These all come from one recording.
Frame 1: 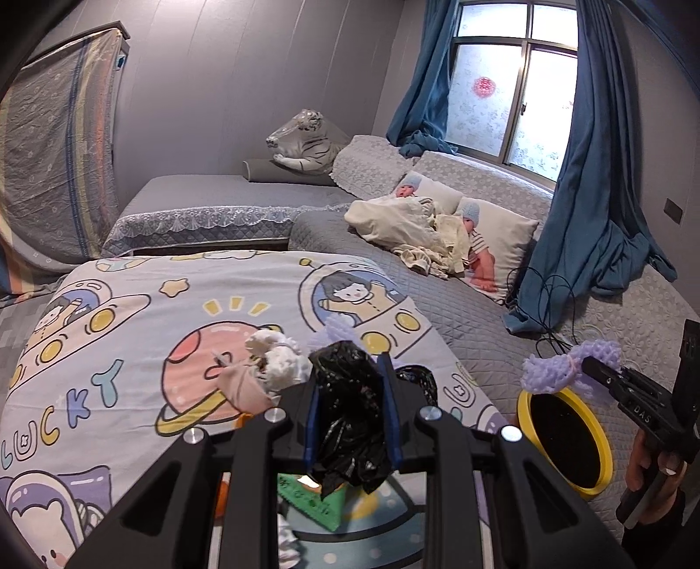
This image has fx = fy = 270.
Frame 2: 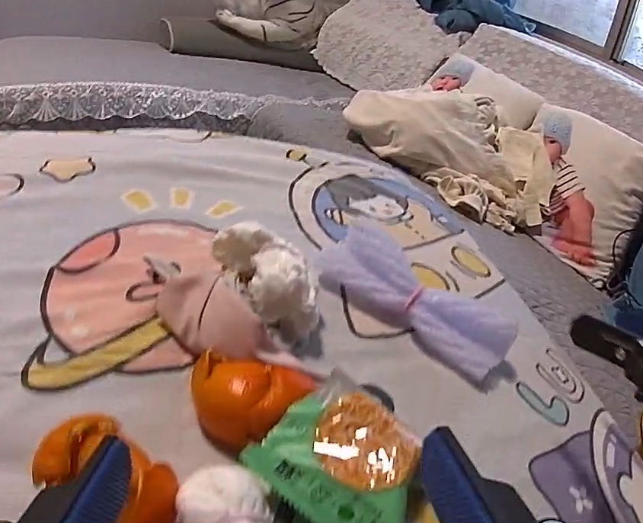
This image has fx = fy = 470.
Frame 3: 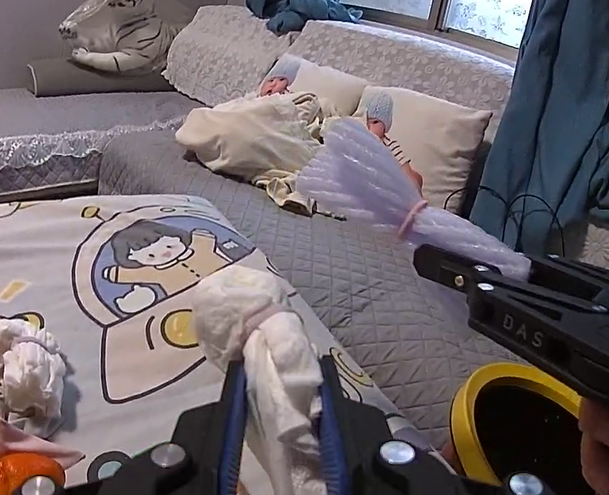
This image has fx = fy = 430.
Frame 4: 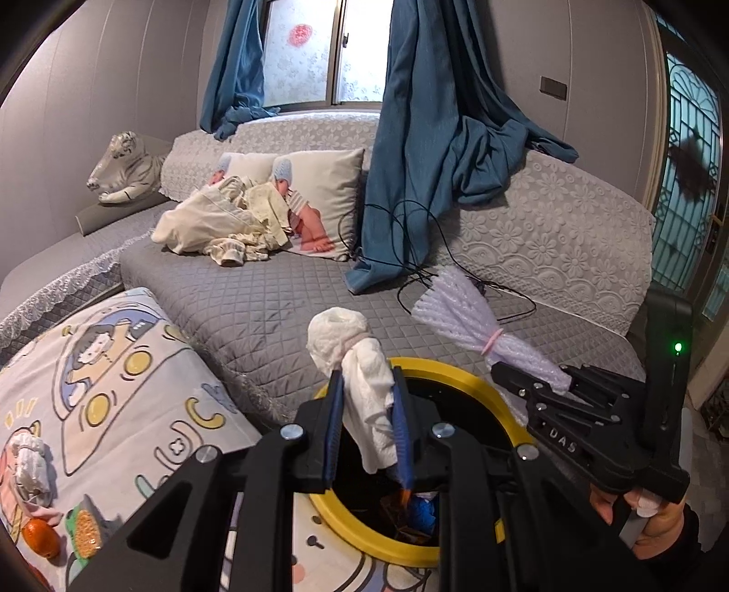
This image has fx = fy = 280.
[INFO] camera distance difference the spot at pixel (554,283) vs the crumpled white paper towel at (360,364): 24.2 in
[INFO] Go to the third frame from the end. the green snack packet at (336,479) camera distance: 6.9 in
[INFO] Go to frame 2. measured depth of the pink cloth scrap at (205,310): 9.8 in
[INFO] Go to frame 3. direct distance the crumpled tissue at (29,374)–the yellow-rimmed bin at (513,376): 18.9 in
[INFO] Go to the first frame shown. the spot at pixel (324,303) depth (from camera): 17.2 in
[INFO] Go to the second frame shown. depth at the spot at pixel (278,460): 7.2 in
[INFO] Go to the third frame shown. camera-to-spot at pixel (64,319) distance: 12.9 in
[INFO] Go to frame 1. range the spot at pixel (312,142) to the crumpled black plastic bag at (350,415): 85.0 in
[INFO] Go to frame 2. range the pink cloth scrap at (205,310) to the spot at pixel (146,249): 3.9 in
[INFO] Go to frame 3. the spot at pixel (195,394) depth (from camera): 11.9 in
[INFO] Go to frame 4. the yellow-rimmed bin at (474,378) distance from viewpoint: 14.2 in
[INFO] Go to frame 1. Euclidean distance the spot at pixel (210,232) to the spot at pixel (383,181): 43.2 in
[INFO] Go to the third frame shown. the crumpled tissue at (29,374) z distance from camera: 9.0 in
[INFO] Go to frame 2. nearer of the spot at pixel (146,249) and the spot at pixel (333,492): the spot at pixel (333,492)
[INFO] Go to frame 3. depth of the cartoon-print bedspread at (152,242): 18.3 in
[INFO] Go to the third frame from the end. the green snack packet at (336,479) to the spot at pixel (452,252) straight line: 12.3 in
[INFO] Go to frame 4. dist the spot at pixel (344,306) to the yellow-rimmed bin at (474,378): 14.5 in
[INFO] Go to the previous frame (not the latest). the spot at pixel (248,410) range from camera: 4.3 in
